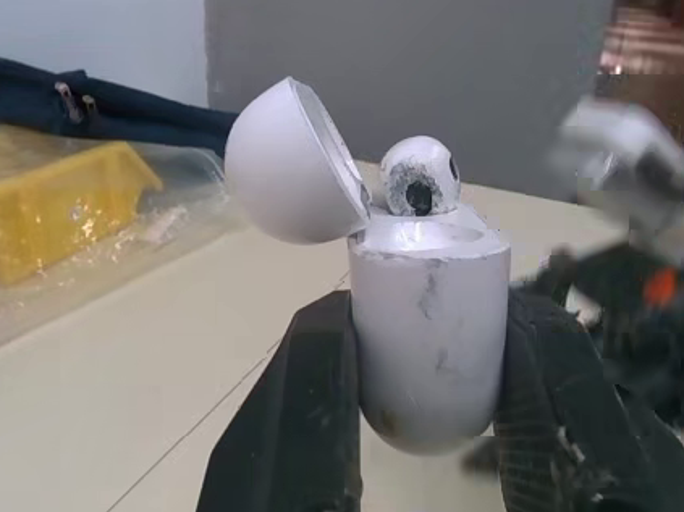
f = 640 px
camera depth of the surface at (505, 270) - 7.8 cm
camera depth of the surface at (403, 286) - 7.5 cm
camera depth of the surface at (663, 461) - 6.1 cm
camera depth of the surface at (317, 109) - 8.6 cm
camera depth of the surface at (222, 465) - 6.5 cm
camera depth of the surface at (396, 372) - 7.8 cm
